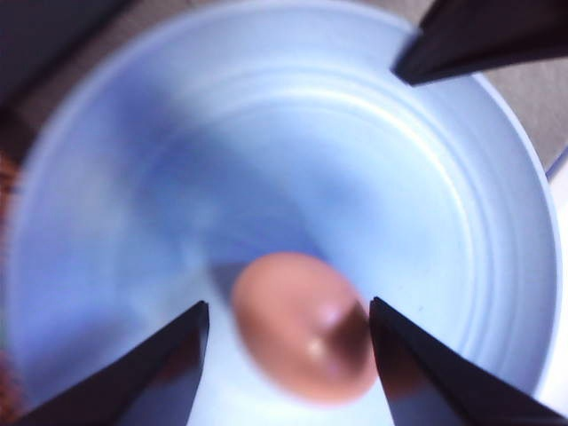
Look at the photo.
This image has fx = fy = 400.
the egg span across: 3.9 centimeters.
